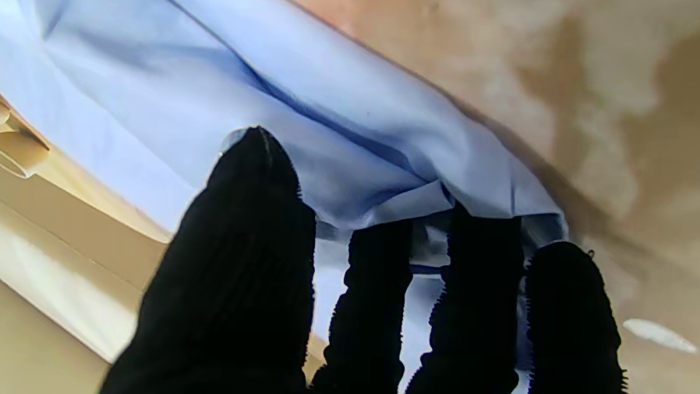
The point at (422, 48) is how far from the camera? 114 millimetres.
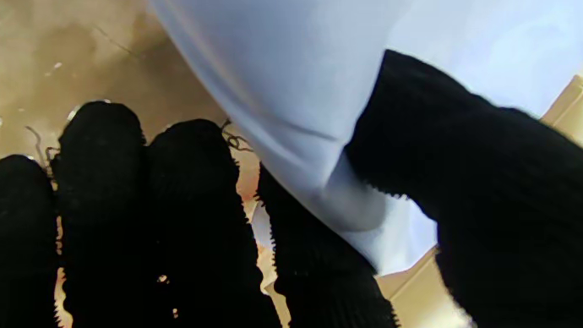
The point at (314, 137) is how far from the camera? 89 millimetres.
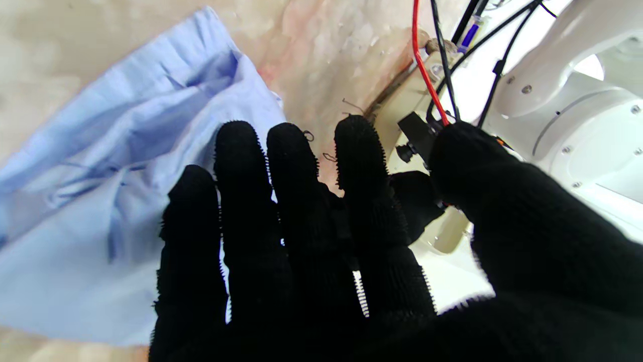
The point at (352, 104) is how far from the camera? 349 millimetres.
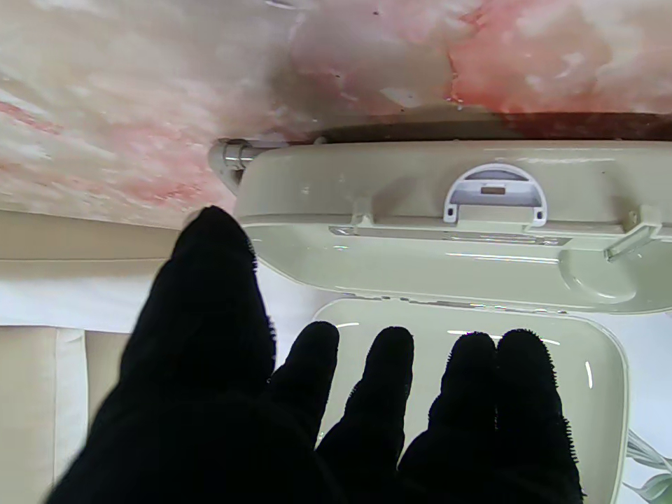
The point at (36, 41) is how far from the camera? 181 millimetres.
